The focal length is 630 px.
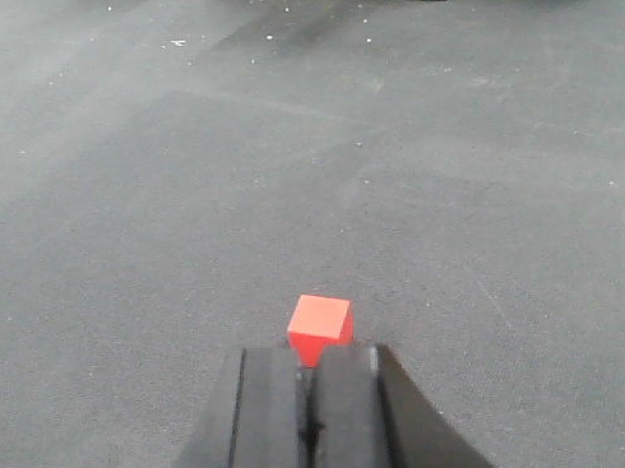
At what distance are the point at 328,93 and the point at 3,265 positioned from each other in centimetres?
40.4

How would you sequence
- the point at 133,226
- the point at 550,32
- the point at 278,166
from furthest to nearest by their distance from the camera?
the point at 550,32
the point at 278,166
the point at 133,226

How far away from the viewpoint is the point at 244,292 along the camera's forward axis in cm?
49.8

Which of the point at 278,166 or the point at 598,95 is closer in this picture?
the point at 278,166

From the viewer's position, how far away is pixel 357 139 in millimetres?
666

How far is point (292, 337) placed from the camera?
0.420 m

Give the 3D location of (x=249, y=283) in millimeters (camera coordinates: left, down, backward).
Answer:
(51, 40, -507)

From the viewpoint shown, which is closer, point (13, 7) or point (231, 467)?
point (231, 467)

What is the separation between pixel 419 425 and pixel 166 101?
28.74 inches

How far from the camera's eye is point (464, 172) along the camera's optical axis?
60.6 centimetres

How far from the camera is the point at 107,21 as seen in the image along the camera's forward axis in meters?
0.997

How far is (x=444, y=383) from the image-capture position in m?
0.419

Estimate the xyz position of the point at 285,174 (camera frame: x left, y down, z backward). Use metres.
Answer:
(0.027, -0.060, -0.625)

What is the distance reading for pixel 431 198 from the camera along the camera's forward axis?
579 millimetres

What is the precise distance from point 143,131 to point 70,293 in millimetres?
260

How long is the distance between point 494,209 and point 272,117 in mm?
282

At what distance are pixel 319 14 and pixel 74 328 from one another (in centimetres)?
64.8

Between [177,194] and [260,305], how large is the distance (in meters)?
0.180

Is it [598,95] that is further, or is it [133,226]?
[598,95]

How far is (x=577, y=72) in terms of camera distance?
74.7 centimetres

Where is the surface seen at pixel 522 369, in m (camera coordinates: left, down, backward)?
(-0.138, 0.089, -0.424)

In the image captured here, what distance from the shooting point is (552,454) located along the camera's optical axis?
37.5 cm

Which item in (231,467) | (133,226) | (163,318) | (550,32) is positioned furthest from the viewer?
(550,32)
